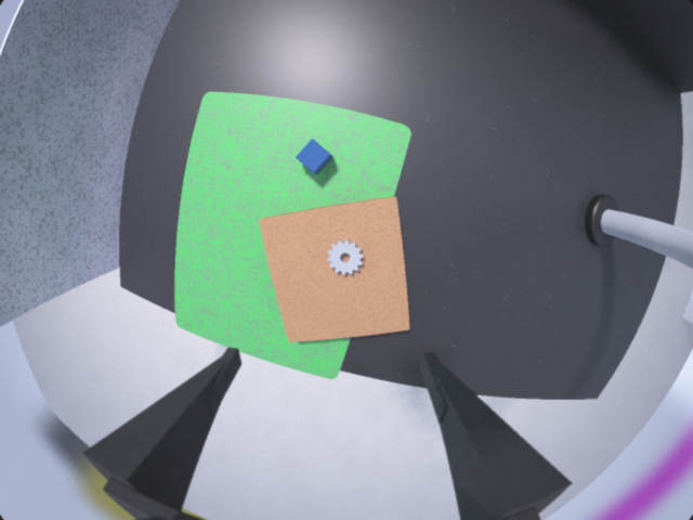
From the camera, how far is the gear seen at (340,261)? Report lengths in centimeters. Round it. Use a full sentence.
Seen from the camera, the gear seen at (340,261) lies at a depth of 31 cm.
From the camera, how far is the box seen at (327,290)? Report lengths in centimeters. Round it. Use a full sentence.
Seen from the camera, the box seen at (327,290) lies at a depth of 34 cm.
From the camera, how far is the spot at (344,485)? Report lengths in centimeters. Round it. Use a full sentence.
Seen from the camera, the spot at (344,485) lies at a depth of 149 cm.
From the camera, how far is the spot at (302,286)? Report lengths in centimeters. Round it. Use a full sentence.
Seen from the camera, the spot at (302,286) lies at a depth of 34 cm.
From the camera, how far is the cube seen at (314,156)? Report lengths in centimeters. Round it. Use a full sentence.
Seen from the camera, the cube seen at (314,156) lies at a depth of 30 cm.
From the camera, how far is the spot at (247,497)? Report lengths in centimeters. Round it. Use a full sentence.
Seen from the camera, the spot at (247,497) lies at a depth of 171 cm.
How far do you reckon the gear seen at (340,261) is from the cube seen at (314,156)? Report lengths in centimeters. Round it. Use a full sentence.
Between the gear seen at (340,261) and the cube seen at (314,156), the distance is 13 cm.
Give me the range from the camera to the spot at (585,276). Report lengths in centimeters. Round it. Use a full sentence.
Seen from the camera, the spot at (585,276) lies at a depth of 34 cm.
